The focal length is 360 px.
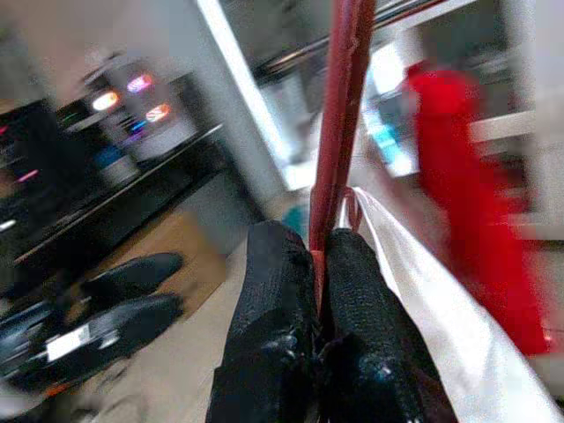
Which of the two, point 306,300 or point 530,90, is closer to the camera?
point 306,300

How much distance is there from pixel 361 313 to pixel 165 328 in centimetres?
19.5

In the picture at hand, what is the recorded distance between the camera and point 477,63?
3.141 ft

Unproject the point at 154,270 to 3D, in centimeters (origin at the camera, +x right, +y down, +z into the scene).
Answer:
(-10.1, 5.0, 28.1)

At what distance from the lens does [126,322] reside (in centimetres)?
21.0

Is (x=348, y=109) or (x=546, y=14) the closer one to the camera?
(x=348, y=109)

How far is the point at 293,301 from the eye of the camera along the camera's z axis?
0.06 metres

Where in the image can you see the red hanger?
(343, 115)

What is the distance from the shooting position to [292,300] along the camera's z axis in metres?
0.06

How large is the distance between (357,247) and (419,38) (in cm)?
109.9

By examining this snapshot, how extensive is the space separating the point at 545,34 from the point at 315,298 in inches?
43.48

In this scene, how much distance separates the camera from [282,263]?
71 mm

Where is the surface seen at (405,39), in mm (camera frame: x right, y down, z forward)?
(361, -486, 1009)

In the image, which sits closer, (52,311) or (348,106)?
(348,106)

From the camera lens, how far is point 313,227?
3.33 inches

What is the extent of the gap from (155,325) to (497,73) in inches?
42.42

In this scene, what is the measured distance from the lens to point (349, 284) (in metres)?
0.07

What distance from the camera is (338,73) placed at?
6.6 cm
